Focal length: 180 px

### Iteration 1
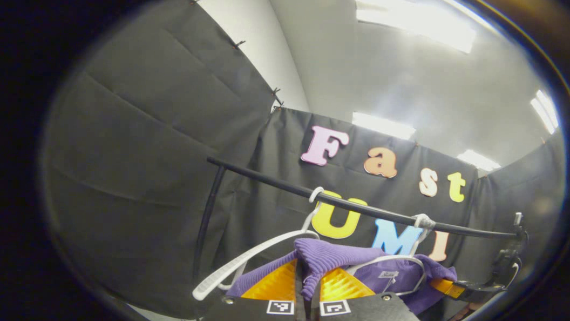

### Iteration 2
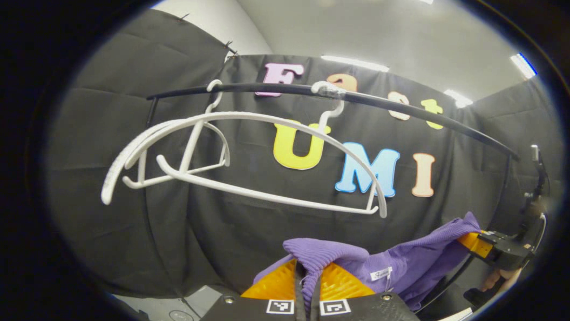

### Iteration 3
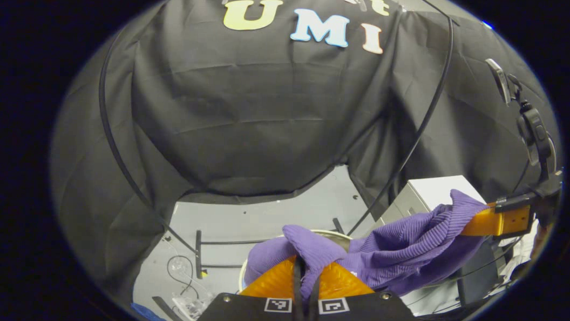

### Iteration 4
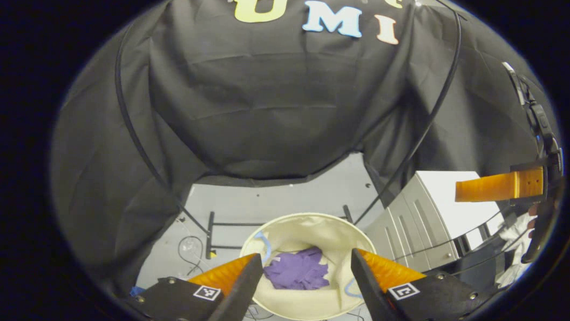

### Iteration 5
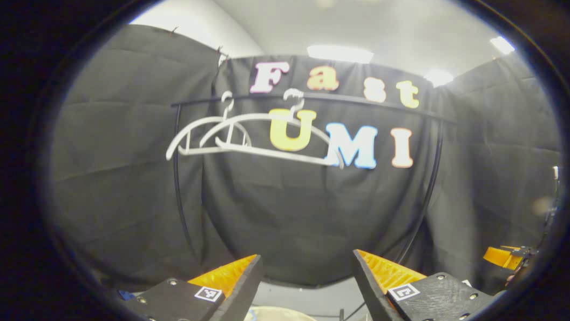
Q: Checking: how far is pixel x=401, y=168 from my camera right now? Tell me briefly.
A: Around 1.04 meters.
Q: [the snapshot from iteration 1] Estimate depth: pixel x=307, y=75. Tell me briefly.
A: I'd say 2.94 meters.
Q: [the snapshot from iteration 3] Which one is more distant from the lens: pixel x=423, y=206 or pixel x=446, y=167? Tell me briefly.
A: pixel x=446, y=167
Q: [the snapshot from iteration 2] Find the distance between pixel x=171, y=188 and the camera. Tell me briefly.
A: I'd say 0.88 meters.
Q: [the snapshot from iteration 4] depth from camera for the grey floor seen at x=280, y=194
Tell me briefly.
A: It's roughly 1.14 meters from the lens.
